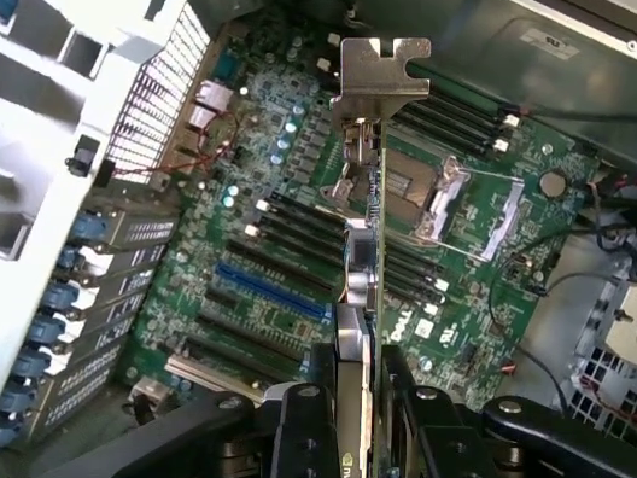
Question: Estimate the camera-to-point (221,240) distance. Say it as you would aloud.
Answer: thirty-seven centimetres

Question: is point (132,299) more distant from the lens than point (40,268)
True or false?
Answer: true

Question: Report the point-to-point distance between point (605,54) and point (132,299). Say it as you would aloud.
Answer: thirty-three centimetres

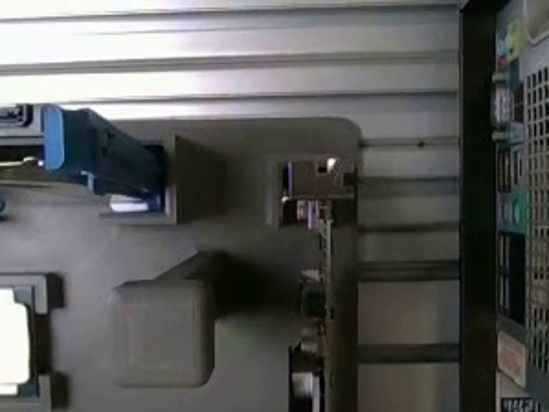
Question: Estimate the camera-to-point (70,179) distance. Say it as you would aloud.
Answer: twenty-one centimetres

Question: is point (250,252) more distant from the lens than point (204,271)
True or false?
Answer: true

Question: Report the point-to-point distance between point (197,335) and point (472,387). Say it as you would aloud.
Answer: eighteen centimetres

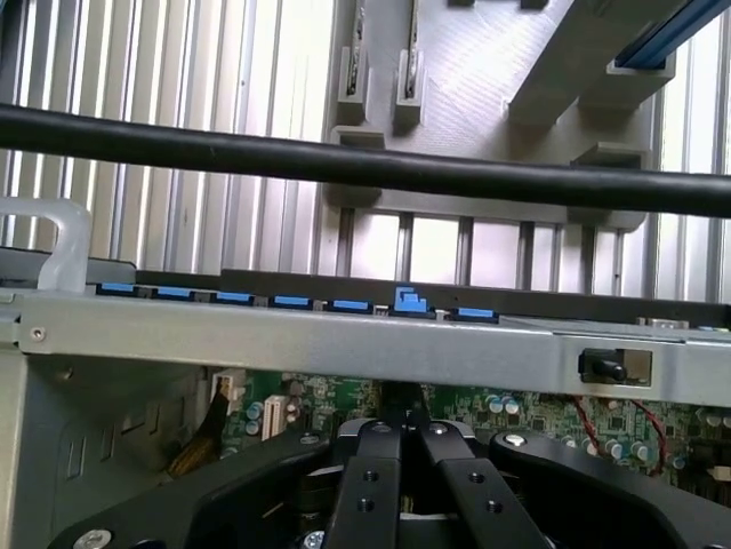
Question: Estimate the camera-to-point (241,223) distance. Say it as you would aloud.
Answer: thirty centimetres

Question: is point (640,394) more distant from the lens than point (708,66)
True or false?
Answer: false

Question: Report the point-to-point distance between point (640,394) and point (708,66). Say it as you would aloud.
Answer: twenty-nine centimetres

